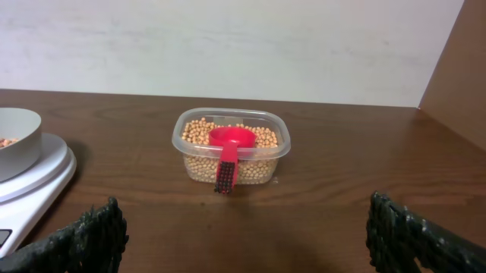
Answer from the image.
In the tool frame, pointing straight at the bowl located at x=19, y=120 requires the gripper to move down.
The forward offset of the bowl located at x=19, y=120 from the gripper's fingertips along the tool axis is 0.23 meters.
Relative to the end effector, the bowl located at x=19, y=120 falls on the left.
